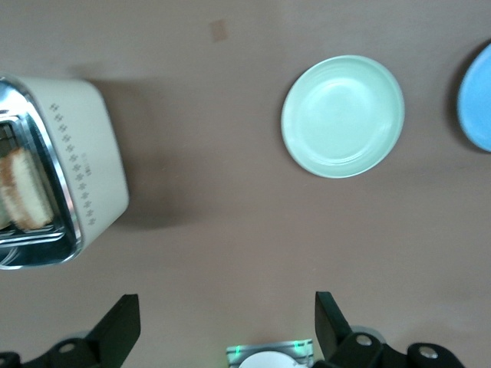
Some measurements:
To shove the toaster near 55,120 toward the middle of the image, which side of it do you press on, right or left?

left

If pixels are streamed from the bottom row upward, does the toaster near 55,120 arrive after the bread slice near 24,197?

yes

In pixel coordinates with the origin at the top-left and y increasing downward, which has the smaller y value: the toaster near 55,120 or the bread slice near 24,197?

the toaster

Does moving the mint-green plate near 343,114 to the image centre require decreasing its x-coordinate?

yes

